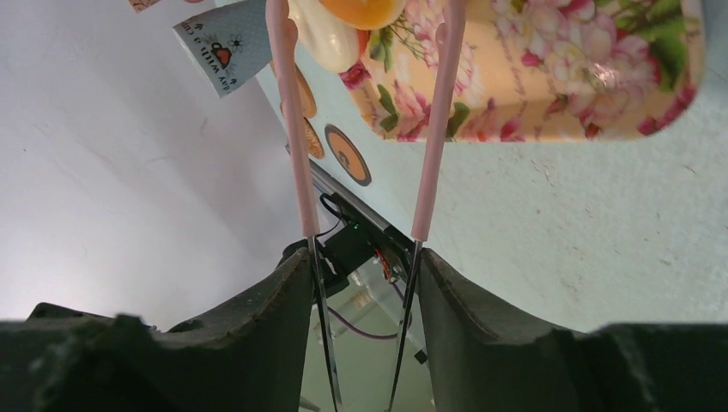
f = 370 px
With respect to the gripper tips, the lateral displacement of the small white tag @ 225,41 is 12 cm to the left.
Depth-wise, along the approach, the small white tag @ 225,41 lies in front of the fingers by 23 cm.
